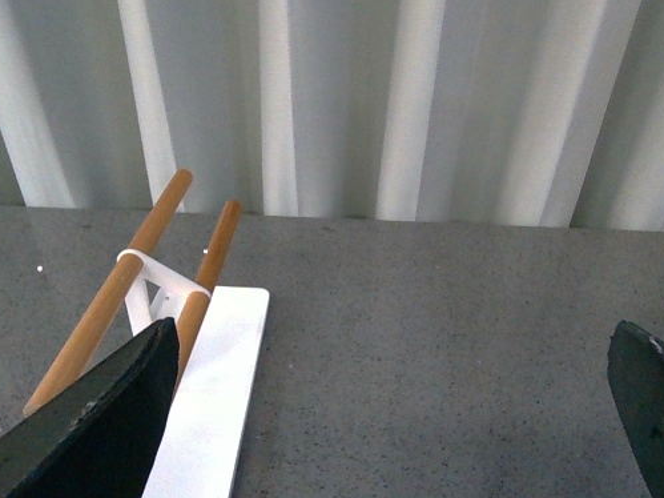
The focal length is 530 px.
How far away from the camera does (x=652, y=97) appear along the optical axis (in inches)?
23.44

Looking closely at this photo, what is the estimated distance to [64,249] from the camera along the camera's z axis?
59.1 centimetres

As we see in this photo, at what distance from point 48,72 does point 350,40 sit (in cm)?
33.1

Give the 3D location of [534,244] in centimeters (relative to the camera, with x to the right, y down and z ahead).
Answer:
(24.5, -0.6, 63.7)

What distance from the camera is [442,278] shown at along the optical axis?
57.1cm

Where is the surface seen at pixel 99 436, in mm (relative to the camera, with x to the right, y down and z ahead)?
(-32, 26, 75)

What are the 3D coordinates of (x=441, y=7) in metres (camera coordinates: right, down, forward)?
(0.109, -0.241, 0.517)

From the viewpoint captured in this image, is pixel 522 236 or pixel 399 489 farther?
pixel 522 236

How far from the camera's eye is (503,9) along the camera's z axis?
1.788 feet

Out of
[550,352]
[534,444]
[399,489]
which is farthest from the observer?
[550,352]

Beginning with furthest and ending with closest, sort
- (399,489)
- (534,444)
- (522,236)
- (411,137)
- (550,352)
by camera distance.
(522,236) → (411,137) → (550,352) → (534,444) → (399,489)

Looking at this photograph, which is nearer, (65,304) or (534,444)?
(534,444)

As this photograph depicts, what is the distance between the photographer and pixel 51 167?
2.058 ft

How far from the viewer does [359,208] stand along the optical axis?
0.699m

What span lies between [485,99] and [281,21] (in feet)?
0.811

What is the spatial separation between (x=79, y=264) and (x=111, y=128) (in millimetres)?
179

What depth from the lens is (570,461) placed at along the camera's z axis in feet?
1.276

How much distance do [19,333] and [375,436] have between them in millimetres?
328

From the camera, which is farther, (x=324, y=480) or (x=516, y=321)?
(x=516, y=321)

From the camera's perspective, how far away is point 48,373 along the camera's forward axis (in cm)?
25.6

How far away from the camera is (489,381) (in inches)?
17.68

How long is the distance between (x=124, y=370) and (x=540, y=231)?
25.81 inches

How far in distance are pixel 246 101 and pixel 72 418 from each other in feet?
1.919
